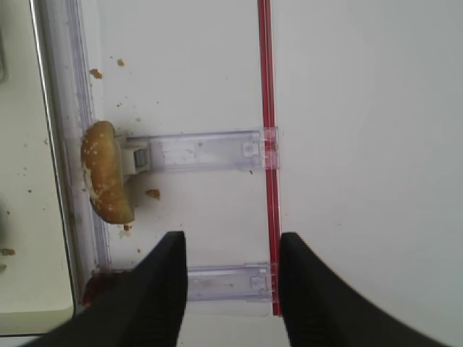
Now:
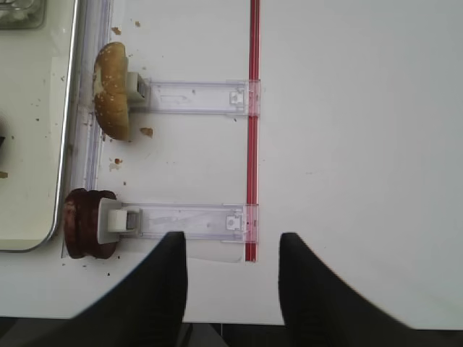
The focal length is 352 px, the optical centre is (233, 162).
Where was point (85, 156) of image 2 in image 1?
[90, 225]
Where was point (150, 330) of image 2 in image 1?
on the gripper
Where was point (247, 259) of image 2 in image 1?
[274, 314]
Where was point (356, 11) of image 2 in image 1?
[397, 19]
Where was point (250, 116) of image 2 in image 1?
[268, 170]
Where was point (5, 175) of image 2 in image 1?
[12, 252]
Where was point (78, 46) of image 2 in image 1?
[54, 98]
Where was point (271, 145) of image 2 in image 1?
[293, 198]
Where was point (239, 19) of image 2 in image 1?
[247, 44]
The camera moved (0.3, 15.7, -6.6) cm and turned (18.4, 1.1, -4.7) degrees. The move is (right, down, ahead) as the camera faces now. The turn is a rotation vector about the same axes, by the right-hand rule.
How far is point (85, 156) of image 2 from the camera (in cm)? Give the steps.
Same point in image 1: (90, 225)
Lens distortion: small
With the camera's turn undone = (90, 225) rotated by (-18.4, -1.1, 4.7) degrees = (55, 340)
Parallax in y = 340 - 156 = 184 px
Pixels from centre = 340 - 162 = 178 px
Depth = (focal length * move down - pixels from centre * move ahead) / parallax = (352 * 15.7 - 178 * (-6.6)) / 184 = (5526.4 - (-1174.8)) / 184 = 6701.2 / 184 = 36.4 cm
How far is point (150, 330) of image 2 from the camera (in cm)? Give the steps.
Same point in image 1: it moves with the camera, so can't triangulate
Depth by eye ≈ 7.6 cm
